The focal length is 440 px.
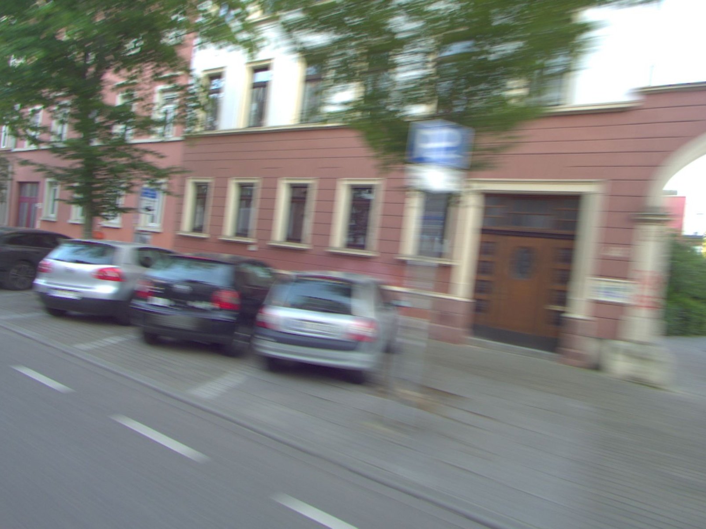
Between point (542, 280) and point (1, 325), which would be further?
point (542, 280)

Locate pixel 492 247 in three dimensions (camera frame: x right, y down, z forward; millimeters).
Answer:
(3224, -365, 10038)

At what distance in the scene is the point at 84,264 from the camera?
7.57 m

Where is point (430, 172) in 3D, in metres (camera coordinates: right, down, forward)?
(0.80, -0.91, 4.46)

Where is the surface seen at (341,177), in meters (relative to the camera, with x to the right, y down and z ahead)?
(-0.33, -2.29, 12.05)

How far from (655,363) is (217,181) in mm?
12927

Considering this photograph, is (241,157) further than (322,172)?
Yes

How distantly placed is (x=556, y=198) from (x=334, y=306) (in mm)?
6215

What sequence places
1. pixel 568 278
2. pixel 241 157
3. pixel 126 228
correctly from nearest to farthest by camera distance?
1. pixel 568 278
2. pixel 241 157
3. pixel 126 228

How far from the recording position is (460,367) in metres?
7.69

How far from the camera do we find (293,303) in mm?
5623

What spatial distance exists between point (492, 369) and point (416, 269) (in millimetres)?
3532

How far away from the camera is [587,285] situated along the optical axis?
874cm

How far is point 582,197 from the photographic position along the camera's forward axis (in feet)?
29.8

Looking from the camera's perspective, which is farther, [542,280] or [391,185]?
[391,185]

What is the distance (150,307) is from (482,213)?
7.57 meters

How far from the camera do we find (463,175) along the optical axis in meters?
5.03

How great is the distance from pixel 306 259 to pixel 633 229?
7973 mm

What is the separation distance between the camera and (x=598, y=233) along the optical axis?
867 centimetres

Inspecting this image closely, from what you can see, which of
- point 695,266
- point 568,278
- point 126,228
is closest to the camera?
point 568,278

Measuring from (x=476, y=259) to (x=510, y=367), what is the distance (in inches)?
115

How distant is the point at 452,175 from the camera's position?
4537 millimetres

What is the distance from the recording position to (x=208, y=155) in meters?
15.0
